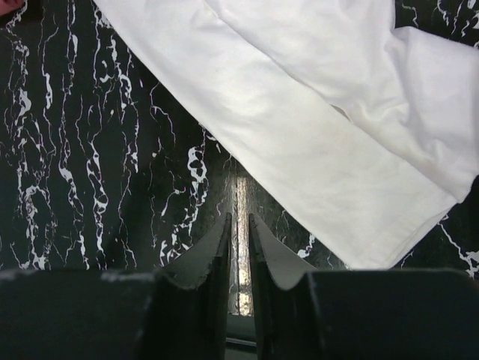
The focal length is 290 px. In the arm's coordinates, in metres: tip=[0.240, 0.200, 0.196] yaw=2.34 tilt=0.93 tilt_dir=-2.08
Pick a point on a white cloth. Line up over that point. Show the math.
White cloth: at (258, 69)
Going straight down, the gripper lands at: (300, 201)
Gap right in the image ≈ -0.042 m
Gap up in the image ≈ 0.145 m
Image right, in the arm's axes = (cos(yaw), sin(yaw)) = (cos(2.34), sin(2.34)) = (-0.696, 0.718)
Image up, in the arm's axes = (-sin(yaw), cos(yaw)) = (-0.718, -0.696)
Move = gap right × image right + gap up × image up = -0.042 × (-0.696, 0.718) + 0.145 × (-0.718, -0.696) = (-0.075, -0.131) m
Goal = tip + move = (0.240, 0.200) + (-0.075, -0.131) = (0.165, 0.069) m
Distance to move = √((-0.075)² + (-0.131)²) = 0.151 m
Lined up before moving (within 0.02 m)? 0.151 ≥ 0.02, so no
